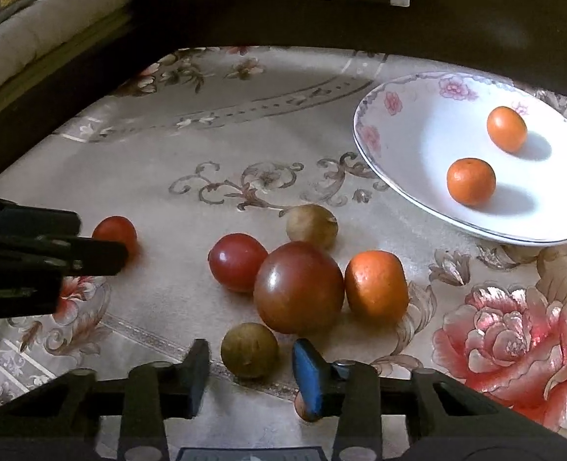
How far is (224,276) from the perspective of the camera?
0.599 ft

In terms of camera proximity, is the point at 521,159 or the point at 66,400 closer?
the point at 66,400

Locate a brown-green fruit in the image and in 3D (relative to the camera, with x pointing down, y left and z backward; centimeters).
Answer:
[249, 350], at (5.0, 1.4, -14.6)

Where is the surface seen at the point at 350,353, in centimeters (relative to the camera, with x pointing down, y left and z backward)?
(5.8, -3.2, -16.4)

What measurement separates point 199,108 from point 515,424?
1.113 feet

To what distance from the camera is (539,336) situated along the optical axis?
150 millimetres

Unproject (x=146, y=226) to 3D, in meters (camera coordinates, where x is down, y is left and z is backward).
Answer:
(-0.004, 0.092, -0.235)

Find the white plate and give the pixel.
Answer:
(413,143)

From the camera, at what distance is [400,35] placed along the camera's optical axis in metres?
0.315

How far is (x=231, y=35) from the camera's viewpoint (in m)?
0.384

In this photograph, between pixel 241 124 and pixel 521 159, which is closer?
pixel 521 159

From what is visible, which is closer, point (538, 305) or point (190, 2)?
point (538, 305)

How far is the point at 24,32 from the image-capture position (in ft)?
0.862

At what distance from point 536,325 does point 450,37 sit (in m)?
0.275

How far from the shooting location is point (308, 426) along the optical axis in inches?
5.63

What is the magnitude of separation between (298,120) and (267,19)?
154 millimetres

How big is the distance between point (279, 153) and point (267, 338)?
0.158 metres

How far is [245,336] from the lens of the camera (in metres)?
0.149

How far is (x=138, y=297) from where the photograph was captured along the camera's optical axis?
0.648ft
